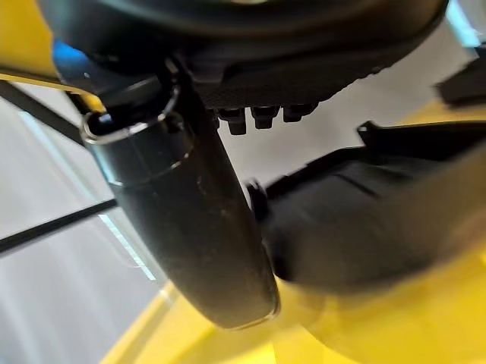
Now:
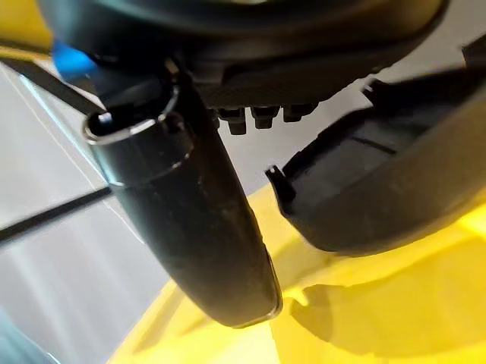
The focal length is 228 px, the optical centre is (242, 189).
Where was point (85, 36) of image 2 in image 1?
on the gripper
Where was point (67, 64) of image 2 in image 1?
on the gripper
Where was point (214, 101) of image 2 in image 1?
on the gripper
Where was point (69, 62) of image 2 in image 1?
on the gripper
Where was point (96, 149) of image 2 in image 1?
on the gripper
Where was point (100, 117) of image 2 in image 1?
on the gripper
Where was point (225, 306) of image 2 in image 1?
on the gripper
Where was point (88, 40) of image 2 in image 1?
on the gripper
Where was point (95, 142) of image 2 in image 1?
on the gripper
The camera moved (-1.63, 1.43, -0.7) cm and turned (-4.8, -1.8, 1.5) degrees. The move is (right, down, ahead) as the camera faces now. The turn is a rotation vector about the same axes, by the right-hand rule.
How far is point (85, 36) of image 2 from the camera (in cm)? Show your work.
Match in image 1: it moves with the camera, so can't triangulate
Estimated depth ≈ 4.7 cm
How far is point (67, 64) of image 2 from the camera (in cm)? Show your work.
Match in image 1: it moves with the camera, so can't triangulate
Estimated depth ≈ 5.1 cm
